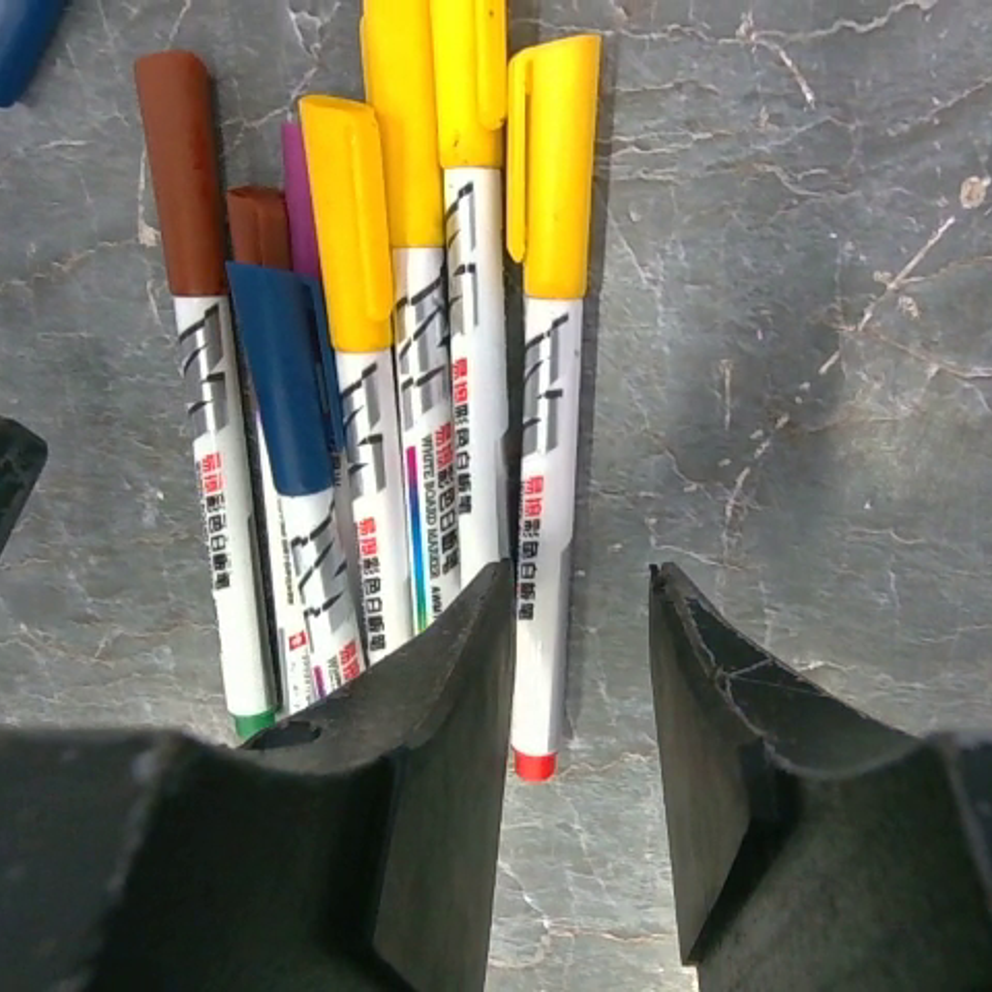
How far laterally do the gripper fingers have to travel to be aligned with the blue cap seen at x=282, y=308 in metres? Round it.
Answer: left 0.05 m
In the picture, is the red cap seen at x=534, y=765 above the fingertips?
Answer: no
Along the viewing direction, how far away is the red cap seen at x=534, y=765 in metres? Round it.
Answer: 0.17 m
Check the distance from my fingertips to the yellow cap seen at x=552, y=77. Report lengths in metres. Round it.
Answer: 0.09 m
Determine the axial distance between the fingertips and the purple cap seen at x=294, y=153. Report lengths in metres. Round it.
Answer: 0.05 m
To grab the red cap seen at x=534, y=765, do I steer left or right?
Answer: left
